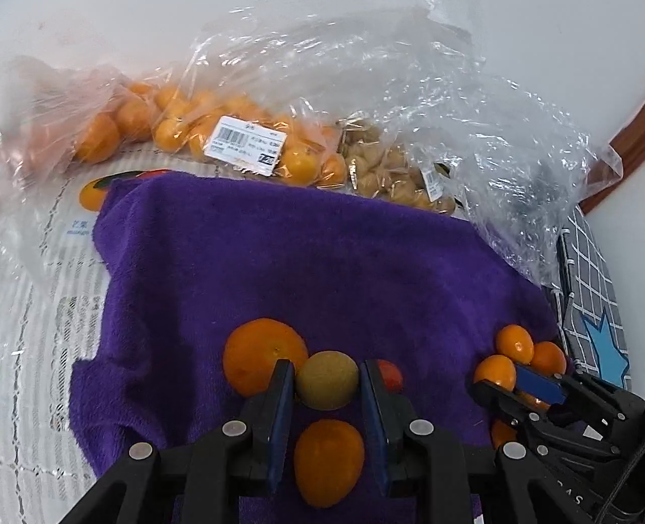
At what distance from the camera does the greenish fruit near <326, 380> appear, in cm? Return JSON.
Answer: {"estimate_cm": 10.9}
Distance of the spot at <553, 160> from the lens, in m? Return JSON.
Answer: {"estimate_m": 0.200}
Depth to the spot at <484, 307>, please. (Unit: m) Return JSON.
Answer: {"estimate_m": 0.246}
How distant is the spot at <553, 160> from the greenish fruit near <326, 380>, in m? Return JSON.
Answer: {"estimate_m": 0.252}
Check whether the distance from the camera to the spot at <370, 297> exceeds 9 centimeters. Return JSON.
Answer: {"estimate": true}
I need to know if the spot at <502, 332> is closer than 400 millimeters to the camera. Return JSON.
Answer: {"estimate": true}
